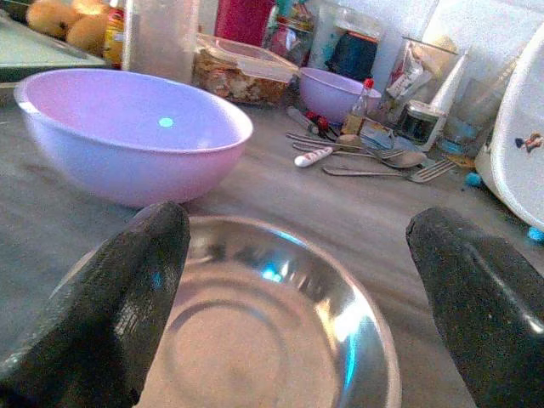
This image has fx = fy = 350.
Query: Could you estimate how far point (515, 227) is from the camera in cm? Tell me briefly.
Result: I'd say 39.6 centimetres.
Query: I need to know if point (484, 61) is closer than 30 centimetres to the camera. Yes or no?
Result: no
Query: How much distance separates the camera from point (527, 112) in cm? Tell me briefly.
Result: Estimated at 38.6 centimetres.
